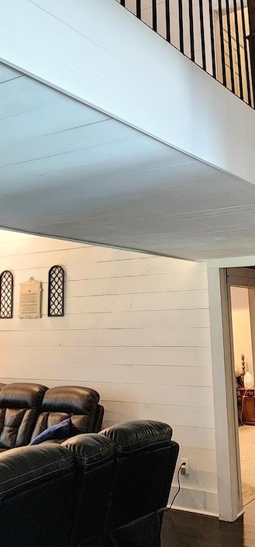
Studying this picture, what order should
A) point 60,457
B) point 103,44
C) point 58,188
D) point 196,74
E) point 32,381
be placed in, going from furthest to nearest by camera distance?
point 32,381, point 60,457, point 58,188, point 196,74, point 103,44

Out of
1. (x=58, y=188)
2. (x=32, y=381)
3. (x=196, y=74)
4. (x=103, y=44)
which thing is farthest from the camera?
(x=32, y=381)

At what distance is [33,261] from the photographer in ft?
20.5

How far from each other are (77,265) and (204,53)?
13.0 feet

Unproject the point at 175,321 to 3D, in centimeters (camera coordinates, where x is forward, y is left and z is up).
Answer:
(533, -45, -43)

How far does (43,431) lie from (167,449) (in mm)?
2165

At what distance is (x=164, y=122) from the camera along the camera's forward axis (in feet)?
5.37

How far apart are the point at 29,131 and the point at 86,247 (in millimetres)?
4335

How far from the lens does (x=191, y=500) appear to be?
5.22m

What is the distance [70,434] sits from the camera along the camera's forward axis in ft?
15.4

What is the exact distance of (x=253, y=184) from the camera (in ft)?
7.26

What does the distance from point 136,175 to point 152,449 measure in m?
1.99

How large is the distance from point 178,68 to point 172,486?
4449 mm

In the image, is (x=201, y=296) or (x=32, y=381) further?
(x=32, y=381)

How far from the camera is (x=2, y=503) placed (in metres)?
2.47

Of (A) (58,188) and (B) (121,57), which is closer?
(B) (121,57)

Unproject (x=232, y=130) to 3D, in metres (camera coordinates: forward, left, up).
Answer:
(2.07, -0.40, 0.54)

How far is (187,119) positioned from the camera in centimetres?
177

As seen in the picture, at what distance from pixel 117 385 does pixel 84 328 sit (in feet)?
2.18

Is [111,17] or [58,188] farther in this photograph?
[58,188]

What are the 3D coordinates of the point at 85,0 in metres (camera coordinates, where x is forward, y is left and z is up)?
(1.33, 0.11, 0.69)

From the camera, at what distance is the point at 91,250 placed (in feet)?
19.3

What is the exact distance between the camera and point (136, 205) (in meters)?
2.65
